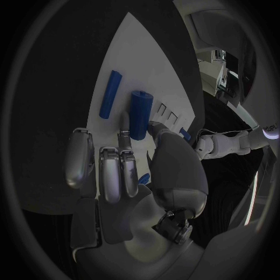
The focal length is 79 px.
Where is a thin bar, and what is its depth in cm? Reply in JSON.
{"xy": [109, 94], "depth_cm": 8.4}
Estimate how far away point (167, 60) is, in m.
0.113
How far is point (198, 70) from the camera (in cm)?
17.4
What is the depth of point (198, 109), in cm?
30.6
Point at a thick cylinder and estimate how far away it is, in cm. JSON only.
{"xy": [139, 113], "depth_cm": 10.7}
